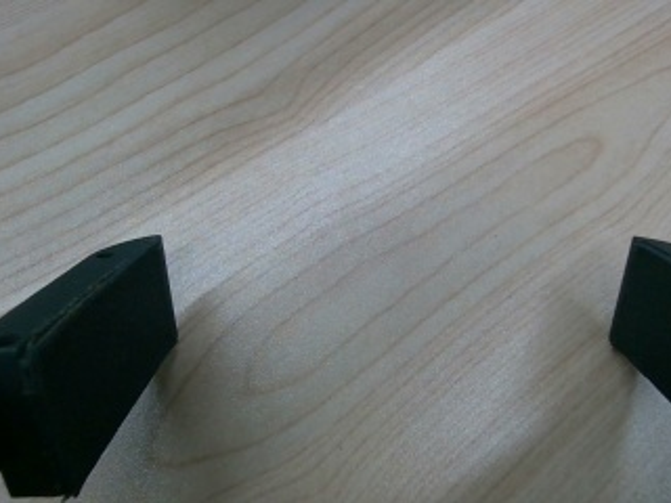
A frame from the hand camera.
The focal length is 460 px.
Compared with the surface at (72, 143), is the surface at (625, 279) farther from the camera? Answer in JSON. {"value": false}
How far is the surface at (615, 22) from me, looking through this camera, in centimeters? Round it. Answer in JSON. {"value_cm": 15}
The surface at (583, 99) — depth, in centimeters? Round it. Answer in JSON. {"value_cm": 15}
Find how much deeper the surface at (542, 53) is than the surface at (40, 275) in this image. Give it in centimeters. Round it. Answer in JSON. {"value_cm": 2}
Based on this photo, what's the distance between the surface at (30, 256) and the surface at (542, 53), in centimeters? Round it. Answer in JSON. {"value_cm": 18}
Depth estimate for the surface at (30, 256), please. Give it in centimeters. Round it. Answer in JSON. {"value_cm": 14}
